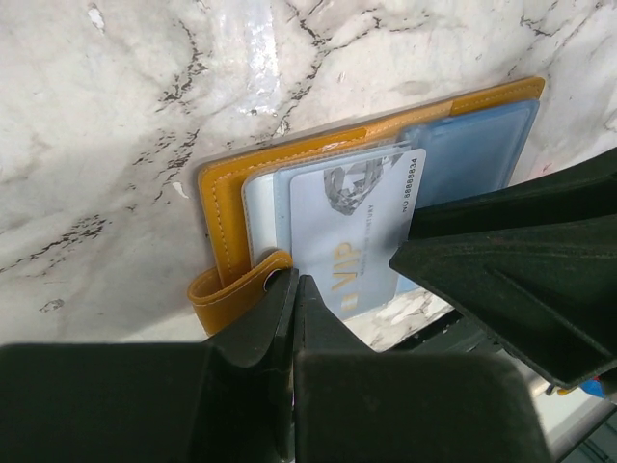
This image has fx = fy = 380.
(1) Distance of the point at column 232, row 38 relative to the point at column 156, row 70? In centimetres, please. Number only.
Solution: 2.1
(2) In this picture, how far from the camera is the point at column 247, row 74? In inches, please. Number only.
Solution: 4.0
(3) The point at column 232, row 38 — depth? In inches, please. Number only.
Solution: 3.7
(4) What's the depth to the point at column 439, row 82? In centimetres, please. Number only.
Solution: 14.0
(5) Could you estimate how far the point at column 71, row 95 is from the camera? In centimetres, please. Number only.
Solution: 8.4
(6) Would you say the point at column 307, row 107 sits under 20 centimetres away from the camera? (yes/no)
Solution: yes
